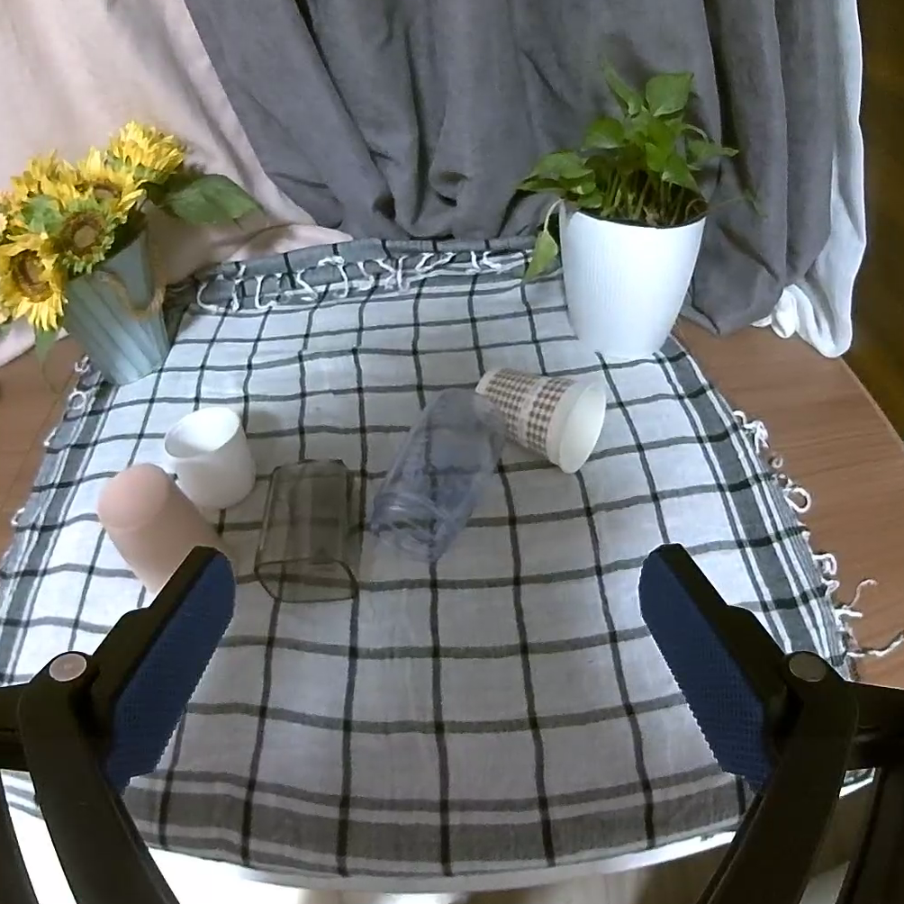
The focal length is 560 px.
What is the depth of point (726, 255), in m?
0.528
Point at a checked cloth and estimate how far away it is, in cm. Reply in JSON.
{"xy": [490, 711], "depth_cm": 30.3}
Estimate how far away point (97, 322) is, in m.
0.504
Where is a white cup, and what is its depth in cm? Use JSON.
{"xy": [210, 460], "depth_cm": 39.3}
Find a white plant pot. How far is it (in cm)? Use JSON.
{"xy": [625, 276], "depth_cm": 45.9}
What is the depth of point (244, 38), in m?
0.446
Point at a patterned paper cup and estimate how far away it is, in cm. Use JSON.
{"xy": [555, 415], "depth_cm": 40.4}
